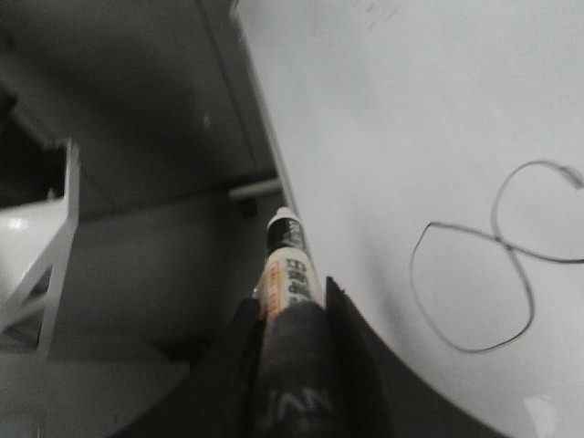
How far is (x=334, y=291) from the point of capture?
0.379ft

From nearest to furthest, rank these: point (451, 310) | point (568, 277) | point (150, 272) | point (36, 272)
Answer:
1. point (568, 277)
2. point (451, 310)
3. point (36, 272)
4. point (150, 272)

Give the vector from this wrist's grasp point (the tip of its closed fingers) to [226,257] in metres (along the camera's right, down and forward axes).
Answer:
(-0.184, 0.111, 1.190)

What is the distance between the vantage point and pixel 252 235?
1330 mm

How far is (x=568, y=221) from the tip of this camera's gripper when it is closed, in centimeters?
21.4

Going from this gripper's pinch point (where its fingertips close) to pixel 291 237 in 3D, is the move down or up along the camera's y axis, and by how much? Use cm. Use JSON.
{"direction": "up", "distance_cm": 2.2}

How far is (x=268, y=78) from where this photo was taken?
638 millimetres

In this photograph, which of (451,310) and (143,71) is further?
(143,71)

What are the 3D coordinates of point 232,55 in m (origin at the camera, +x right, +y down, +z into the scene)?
(-0.119, -0.320, 0.943)

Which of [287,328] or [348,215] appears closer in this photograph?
[287,328]

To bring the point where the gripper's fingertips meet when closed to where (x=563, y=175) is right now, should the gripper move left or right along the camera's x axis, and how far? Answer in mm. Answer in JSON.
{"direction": "right", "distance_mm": 157}

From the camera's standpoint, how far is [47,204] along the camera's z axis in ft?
1.581

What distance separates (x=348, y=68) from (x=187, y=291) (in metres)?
0.958

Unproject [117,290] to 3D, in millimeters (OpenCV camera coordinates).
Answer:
(-494, 236, 1300)

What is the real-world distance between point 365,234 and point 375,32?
0.189 m

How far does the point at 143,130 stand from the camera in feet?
3.581

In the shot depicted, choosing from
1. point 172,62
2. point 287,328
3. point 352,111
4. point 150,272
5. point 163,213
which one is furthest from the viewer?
point 163,213

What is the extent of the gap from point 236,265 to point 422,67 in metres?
0.996

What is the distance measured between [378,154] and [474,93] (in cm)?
11.0

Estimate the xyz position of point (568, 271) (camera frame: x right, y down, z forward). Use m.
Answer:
(0.159, 0.036, 0.258)

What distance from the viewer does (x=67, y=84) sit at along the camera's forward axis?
92.4 cm

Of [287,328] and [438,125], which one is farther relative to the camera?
[438,125]

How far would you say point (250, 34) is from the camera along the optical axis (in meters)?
0.705

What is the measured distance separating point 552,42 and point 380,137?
6.39 inches

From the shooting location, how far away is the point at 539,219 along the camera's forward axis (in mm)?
275

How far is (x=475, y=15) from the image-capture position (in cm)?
32.3

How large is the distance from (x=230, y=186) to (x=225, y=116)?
316 mm
